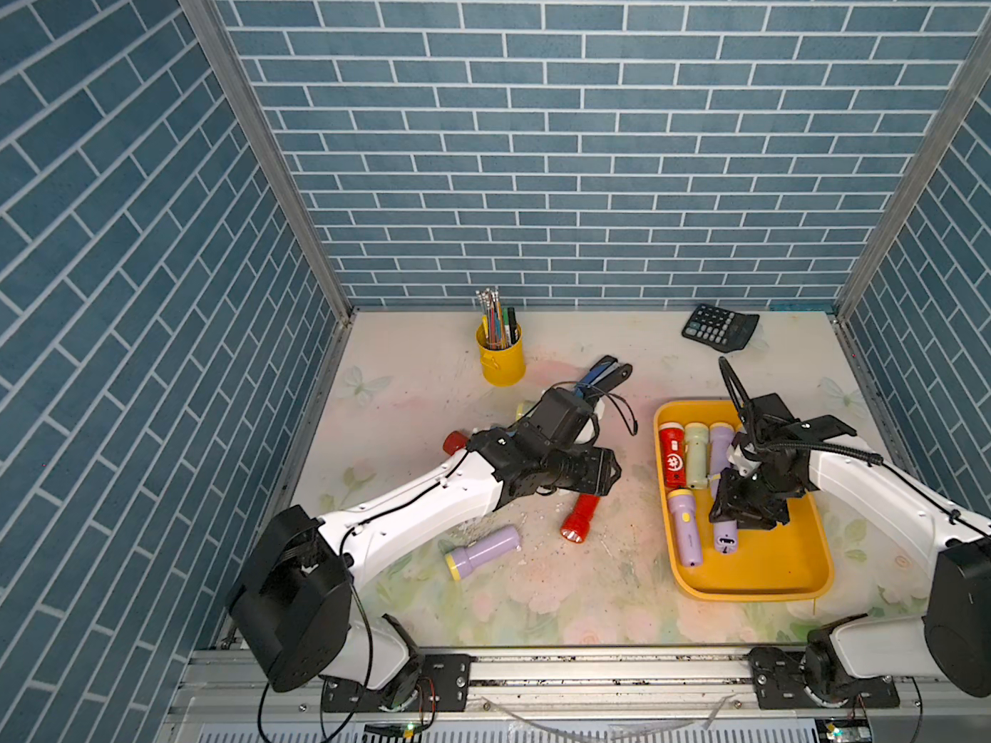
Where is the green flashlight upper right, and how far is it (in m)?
(697, 435), 0.982 m
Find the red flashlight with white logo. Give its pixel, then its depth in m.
(671, 436), 0.987 m
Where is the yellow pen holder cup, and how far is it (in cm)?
(505, 368), 105.3 cm
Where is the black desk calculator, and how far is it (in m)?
(724, 331), 1.175 m
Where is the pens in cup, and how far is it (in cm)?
(500, 329), 105.3 cm
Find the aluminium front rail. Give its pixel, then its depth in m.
(527, 714), 0.734 m
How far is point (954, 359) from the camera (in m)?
0.923
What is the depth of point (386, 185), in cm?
103.3
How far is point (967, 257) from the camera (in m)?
0.892
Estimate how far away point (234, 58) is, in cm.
84.3
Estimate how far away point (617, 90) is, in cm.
89.5
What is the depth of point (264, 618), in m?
0.437
